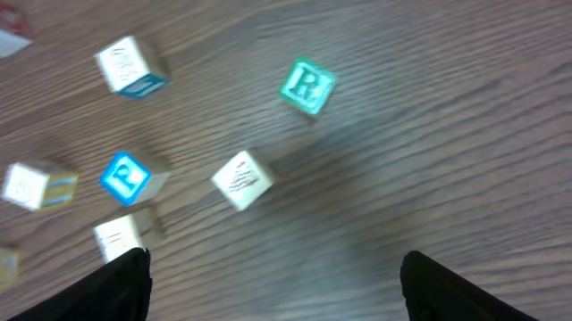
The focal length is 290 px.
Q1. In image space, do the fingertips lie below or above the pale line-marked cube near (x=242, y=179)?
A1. The fingertips appear below the pale line-marked cube near (x=242, y=179) in the frame.

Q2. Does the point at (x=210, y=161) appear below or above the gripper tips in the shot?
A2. In the shot, the point at (x=210, y=161) is above the gripper tips.

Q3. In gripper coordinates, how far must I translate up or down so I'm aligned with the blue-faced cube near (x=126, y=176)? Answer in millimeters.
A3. The gripper should go 25 millimeters down.

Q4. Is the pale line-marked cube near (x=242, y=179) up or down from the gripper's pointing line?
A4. Go down.

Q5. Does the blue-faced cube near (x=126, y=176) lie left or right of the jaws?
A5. Left, judging by the image.

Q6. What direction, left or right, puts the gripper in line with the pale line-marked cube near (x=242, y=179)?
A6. Left, I think.

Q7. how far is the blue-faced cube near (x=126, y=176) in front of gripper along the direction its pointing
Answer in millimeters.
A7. Around 108 millimeters forward.

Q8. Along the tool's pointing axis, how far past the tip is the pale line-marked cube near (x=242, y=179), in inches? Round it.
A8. Still 4 inches.

